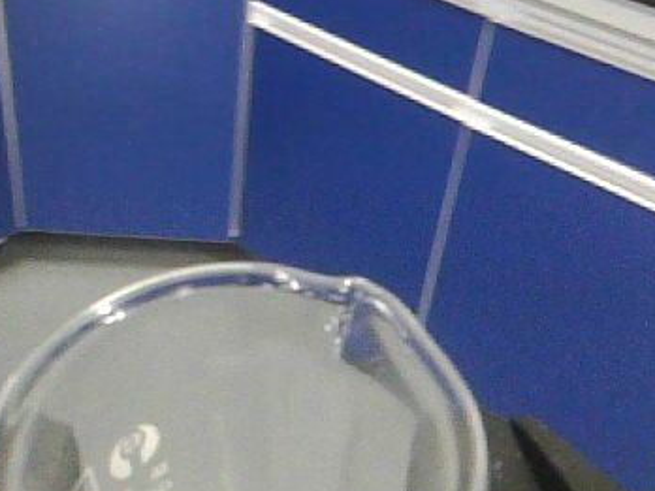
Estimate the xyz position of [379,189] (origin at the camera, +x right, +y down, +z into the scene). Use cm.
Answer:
(7.5, -8.3, 136.7)

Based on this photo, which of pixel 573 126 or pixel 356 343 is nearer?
pixel 356 343

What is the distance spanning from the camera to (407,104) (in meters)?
1.27

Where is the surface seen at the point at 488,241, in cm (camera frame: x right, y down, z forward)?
(21.5, -0.5, 127.6)

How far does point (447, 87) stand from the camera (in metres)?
1.22

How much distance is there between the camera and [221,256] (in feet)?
5.64

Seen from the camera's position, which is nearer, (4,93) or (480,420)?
(480,420)

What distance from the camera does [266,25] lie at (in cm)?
138.3

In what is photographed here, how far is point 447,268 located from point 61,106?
2.162ft

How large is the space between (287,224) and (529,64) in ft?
1.78

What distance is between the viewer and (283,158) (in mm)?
1477

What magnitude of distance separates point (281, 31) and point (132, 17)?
0.747 feet

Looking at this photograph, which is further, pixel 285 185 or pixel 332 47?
pixel 285 185

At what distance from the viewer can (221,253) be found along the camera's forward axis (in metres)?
1.72

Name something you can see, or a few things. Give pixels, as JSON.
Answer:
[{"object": "beaker", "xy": [230, 478]}]

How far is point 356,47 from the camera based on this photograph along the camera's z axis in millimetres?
1289

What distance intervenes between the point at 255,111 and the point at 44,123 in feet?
1.13

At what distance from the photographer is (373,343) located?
0.12 metres
